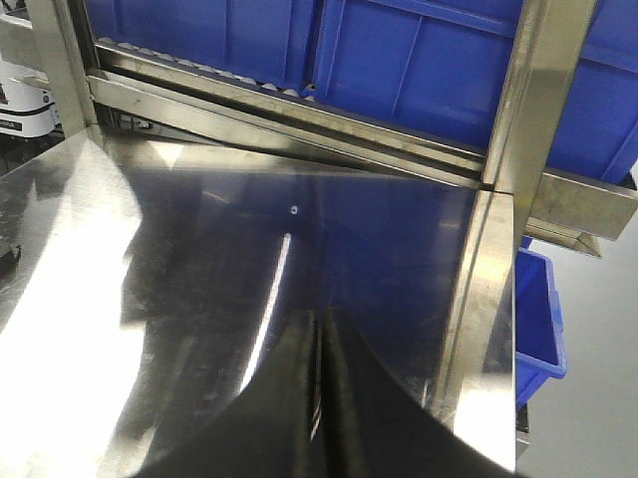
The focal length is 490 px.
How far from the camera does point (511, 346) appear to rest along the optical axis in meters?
0.417

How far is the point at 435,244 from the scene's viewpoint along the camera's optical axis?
1.744 ft

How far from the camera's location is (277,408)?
75 mm

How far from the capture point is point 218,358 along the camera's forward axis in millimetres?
395

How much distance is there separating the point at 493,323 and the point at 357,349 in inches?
14.84

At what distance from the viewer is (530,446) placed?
122.9 centimetres

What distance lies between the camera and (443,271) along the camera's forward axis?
494 mm

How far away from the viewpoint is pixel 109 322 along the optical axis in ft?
1.386

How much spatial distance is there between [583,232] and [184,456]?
0.719 metres

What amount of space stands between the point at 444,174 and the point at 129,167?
41.3 centimetres

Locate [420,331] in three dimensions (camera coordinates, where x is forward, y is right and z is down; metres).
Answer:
(0.427, 0.088, 0.093)

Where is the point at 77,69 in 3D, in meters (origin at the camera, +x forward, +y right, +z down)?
(0.708, -0.343, -0.221)

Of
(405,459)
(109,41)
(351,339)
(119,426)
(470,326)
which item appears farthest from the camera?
(109,41)

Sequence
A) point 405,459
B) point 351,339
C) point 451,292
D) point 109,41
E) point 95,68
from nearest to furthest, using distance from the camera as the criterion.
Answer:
point 405,459 < point 351,339 < point 451,292 < point 95,68 < point 109,41

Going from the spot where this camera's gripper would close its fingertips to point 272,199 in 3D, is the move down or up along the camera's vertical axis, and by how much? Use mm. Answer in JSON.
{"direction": "up", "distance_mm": 59}

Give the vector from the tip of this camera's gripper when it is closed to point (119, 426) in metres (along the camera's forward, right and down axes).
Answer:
(0.224, -0.138, 0.111)

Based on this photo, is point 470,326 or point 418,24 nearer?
point 470,326

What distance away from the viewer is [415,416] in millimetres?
74

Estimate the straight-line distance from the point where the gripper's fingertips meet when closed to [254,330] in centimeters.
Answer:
31.2

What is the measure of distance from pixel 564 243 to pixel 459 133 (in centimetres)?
22.1

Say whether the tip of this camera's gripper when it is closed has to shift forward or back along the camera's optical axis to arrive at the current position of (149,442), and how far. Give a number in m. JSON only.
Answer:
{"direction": "forward", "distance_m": 0.216}

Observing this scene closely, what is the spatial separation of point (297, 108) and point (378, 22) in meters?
0.154

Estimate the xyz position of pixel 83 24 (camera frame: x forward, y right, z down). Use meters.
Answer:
(0.691, -0.326, -0.278)

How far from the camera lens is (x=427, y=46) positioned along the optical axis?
0.641 metres

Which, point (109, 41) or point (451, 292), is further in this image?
point (109, 41)

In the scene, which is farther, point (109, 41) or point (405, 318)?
point (109, 41)

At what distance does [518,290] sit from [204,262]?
3.200 ft
